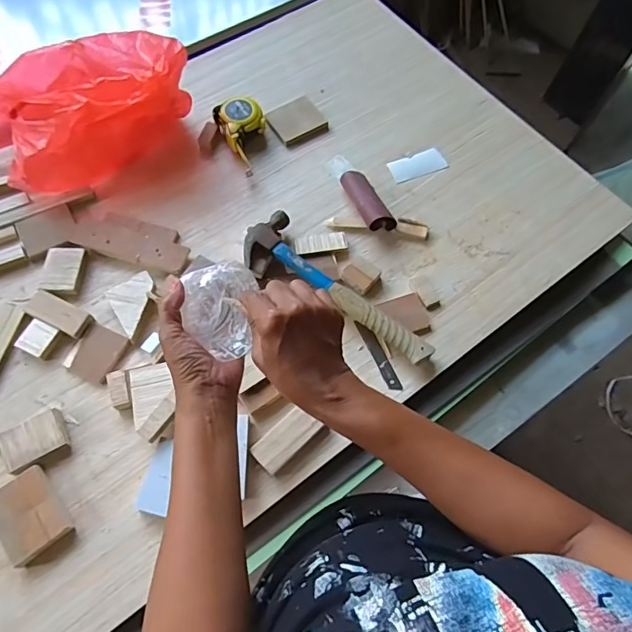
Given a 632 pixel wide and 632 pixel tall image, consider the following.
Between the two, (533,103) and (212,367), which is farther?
(533,103)

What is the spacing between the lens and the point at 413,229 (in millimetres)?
660

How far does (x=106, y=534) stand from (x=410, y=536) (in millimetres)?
348

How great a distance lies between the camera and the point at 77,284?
0.609 metres

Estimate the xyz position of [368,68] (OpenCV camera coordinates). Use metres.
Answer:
(0.088, -0.412, 0.777)

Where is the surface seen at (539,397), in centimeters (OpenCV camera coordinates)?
(30.7, 11.3, 64.2)

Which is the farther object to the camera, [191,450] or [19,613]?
[19,613]

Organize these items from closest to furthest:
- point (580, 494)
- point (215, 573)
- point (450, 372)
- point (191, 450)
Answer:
point (215, 573)
point (191, 450)
point (450, 372)
point (580, 494)

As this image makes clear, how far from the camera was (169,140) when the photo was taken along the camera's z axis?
2.336ft

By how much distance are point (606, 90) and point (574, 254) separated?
1279 millimetres

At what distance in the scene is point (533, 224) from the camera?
26.61 inches

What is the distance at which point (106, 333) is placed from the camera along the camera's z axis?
1.939 ft

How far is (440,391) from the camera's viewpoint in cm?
58.6

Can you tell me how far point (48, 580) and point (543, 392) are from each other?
2.080ft

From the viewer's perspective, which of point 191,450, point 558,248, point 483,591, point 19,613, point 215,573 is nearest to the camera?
point 483,591

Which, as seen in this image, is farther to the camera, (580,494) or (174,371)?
(580,494)

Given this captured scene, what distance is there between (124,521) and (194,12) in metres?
2.301

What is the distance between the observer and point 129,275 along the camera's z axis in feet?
2.062

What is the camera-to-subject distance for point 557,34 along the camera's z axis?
170.0 cm

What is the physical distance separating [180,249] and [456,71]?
0.546 meters

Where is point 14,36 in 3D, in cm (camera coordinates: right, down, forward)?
(-113.5, -105.4, 175.0)

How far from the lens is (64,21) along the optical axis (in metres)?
1.801

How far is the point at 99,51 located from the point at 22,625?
0.684 metres
